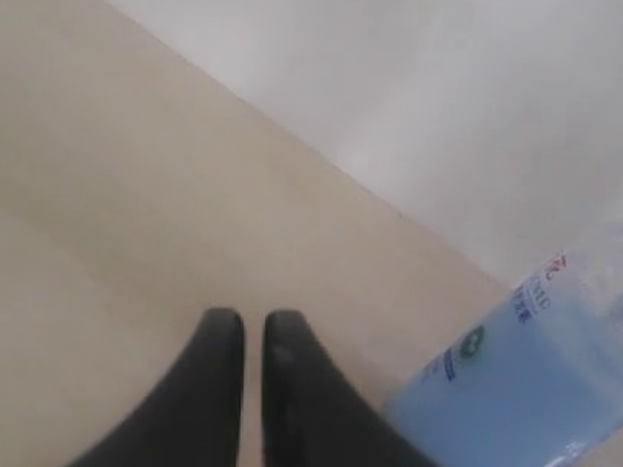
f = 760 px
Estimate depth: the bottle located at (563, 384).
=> The camera is 0.400 metres from the bottle located at (563, 384).
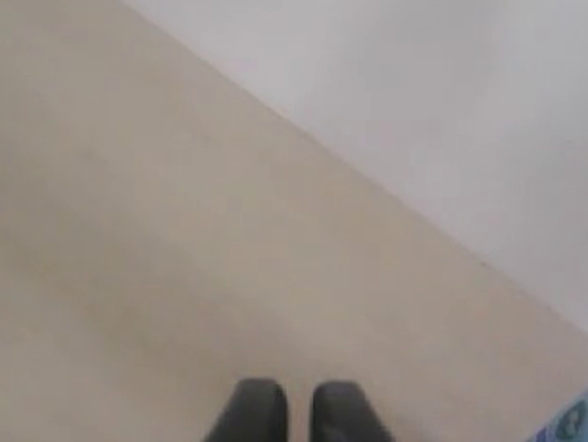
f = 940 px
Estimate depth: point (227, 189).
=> The camera is 0.569 metres from point (227, 189).
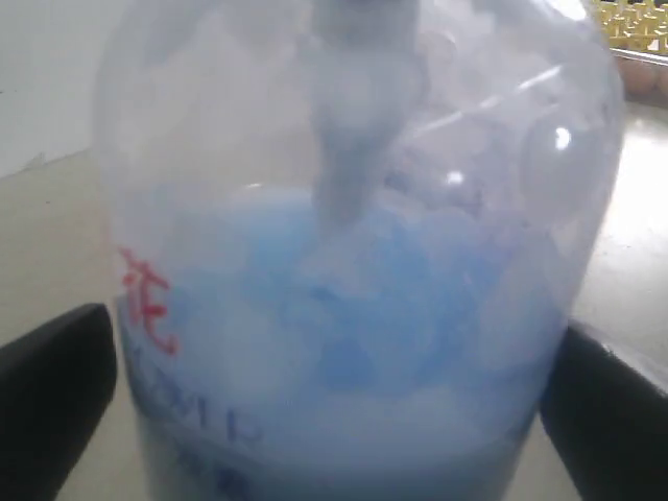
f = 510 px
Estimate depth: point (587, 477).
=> The camera is 0.097 metres from point (587, 477).
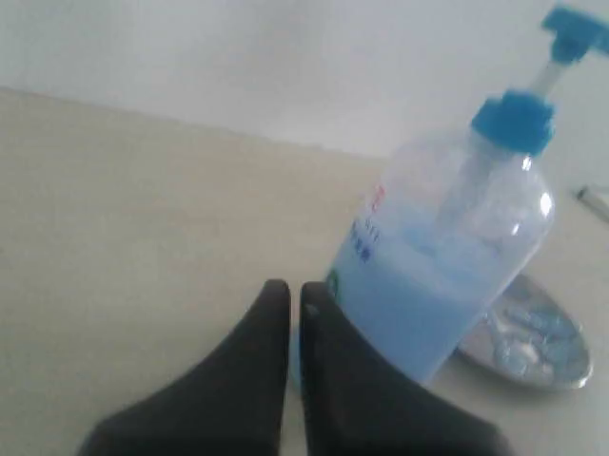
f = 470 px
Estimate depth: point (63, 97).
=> The camera is 0.506 metres from point (63, 97).
